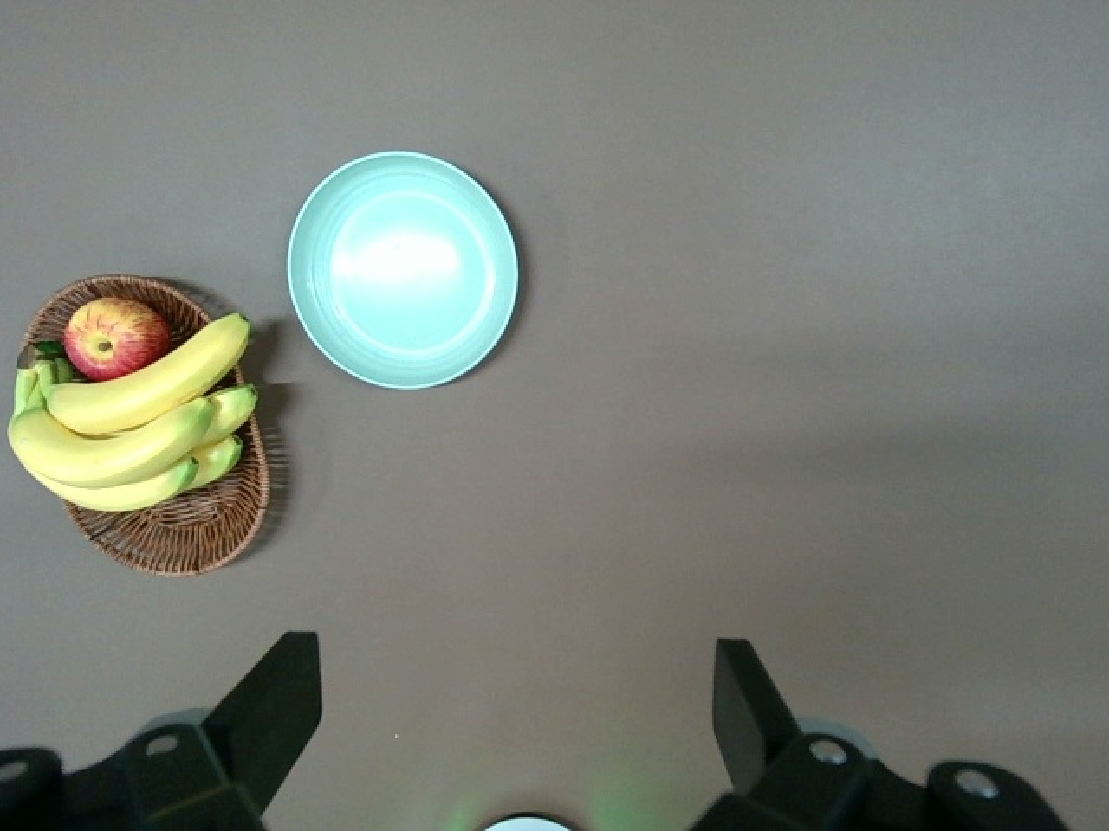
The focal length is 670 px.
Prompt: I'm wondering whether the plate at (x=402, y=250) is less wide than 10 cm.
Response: No

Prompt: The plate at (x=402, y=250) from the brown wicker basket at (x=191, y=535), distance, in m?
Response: Approximately 0.343 m

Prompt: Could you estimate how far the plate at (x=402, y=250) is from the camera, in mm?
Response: Approximately 583 mm

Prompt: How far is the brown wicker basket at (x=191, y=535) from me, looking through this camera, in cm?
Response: Approximately 64.1 cm

